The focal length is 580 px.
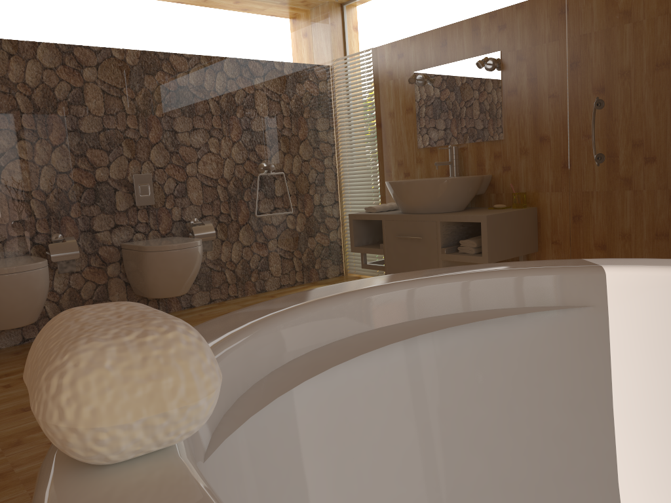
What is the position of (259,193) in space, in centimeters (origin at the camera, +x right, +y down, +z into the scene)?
(-56, -43, 428)

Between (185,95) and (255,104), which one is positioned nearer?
(185,95)

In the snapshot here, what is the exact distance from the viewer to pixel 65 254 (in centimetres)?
330

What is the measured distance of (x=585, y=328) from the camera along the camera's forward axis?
815 mm

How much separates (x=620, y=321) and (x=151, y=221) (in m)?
3.38

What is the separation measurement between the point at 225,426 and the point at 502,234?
115 inches

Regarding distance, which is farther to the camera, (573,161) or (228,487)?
(573,161)

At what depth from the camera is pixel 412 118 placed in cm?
409

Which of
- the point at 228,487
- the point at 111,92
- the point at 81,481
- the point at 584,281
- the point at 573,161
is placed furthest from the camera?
the point at 111,92

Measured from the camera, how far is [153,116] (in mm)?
3742

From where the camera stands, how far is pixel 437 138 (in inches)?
155

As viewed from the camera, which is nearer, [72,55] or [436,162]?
[72,55]

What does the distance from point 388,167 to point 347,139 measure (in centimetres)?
52

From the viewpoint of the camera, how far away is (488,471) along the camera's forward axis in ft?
2.69

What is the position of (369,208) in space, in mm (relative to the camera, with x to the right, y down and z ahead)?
(231, -294, 3974)

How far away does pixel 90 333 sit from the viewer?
0.33m

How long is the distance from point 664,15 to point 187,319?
2982mm

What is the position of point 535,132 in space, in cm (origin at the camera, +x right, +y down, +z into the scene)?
(116, -69, 338)

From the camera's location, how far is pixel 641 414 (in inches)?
31.3

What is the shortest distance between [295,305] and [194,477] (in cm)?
40

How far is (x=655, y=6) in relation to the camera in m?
2.35

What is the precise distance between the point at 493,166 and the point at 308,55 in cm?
177

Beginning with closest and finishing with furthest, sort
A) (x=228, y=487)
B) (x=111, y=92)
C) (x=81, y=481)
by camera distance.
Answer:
(x=81, y=481) < (x=228, y=487) < (x=111, y=92)
